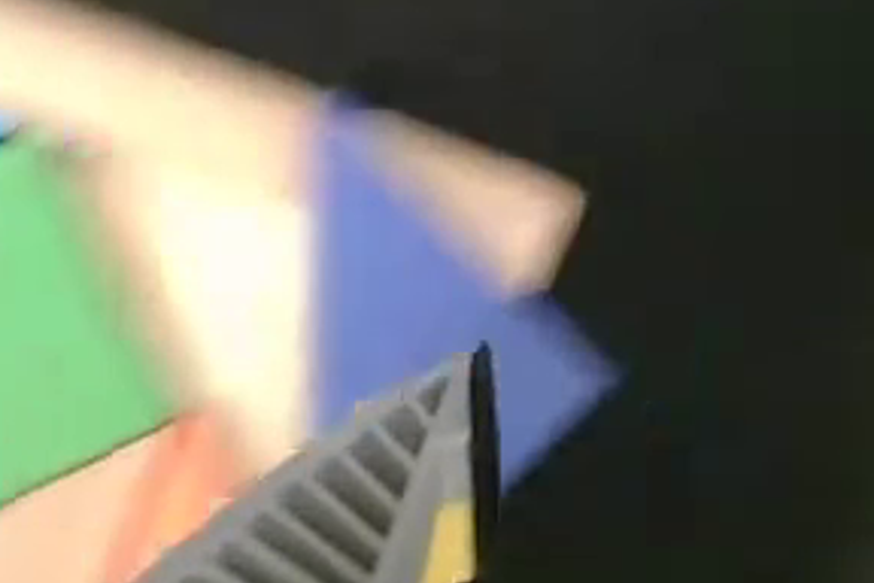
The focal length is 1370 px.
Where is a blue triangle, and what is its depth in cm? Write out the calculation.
Position in the image: (405, 305)
Opposite edges: (317, 408), (465, 255)
Span in the image = sqrt((465 - 317)**2 + (408 - 255)**2) = 213 px
True span ~ 2.6 cm
Distance = focal length * true span / span in the image = 1370 * 2.6 / 213 = 16.7 cm
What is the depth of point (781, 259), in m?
0.189
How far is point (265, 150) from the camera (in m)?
0.158
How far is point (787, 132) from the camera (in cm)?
18.5
